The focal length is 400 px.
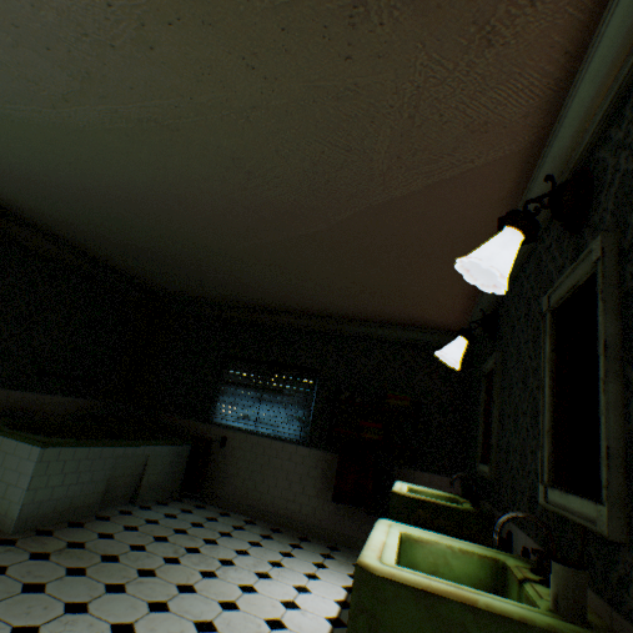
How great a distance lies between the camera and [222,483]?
6.34 m

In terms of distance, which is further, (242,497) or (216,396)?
(216,396)

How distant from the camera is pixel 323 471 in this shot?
6073 millimetres

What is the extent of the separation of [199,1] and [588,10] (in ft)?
5.09

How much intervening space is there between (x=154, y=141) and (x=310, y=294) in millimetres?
3180

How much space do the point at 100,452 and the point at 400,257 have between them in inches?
160

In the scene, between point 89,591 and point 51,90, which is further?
point 89,591

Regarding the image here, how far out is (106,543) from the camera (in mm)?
3945

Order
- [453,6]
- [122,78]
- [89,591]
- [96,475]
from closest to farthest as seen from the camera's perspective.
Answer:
[453,6], [122,78], [89,591], [96,475]

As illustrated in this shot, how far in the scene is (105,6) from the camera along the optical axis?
5.67 feet

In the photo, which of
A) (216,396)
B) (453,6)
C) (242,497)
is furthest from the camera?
(216,396)

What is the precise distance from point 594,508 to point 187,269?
16.3ft

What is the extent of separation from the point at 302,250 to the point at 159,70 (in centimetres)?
227

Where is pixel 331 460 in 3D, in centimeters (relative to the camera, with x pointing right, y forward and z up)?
(19, 609, -212)

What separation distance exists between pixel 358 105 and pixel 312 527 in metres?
5.61

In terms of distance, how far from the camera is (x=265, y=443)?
637 centimetres

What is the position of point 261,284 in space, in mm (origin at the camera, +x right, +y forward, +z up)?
(-782, 5481, 462)

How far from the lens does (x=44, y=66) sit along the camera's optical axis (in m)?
2.14

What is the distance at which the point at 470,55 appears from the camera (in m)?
1.76

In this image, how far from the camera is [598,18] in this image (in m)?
1.55

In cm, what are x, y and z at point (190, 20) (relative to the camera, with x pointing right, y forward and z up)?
(-59, 175, 138)

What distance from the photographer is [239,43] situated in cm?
183

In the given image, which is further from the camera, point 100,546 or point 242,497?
point 242,497
